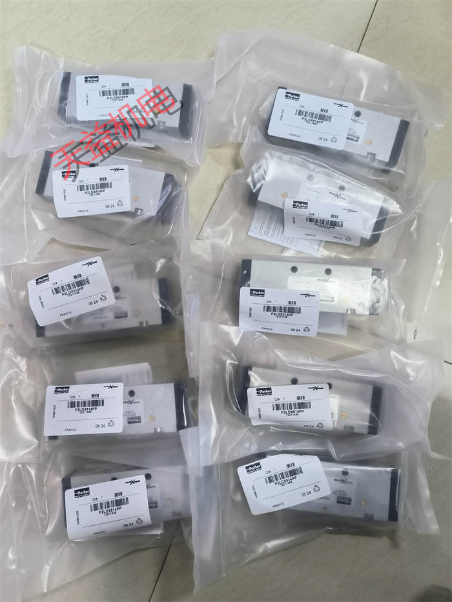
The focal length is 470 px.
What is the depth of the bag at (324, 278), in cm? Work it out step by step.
Endpoints: (183, 315), (401, 302)
Actual span ≈ 23.8 cm
Span in the image = sqrt((401 - 183)^2 + (315 - 302)^2) = 218 px
Depth = focal length * actual span / span in the image = 470 * 23.8 / 218 = 51.3 cm
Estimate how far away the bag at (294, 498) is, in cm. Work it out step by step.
Endpoints: (191, 529), (425, 474)
Actual span ≈ 25.4 cm
Span in the image = sqrt((425 - 191)^2 + (529 - 474)^2) = 240 px
Depth = focal length * actual span / span in the image = 470 * 25.4 / 240 = 49.7 cm
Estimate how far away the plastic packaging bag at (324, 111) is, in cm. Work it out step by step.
Endpoints: (212, 85), (442, 126)
Actual span ≈ 26.0 cm
Span in the image = sqrt((442 - 212)^2 + (126 - 85)^2) = 234 px
Depth = focal length * actual span / span in the image = 470 * 26.0 / 234 = 52.2 cm
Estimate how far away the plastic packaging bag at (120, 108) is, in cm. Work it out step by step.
Endpoints: (13, 101), (205, 117)
Actual span ≈ 22.1 cm
Span in the image = sqrt((205 - 13)^2 + (117 - 101)^2) = 193 px
Depth = focal length * actual span / span in the image = 470 * 22.1 / 193 = 53.8 cm
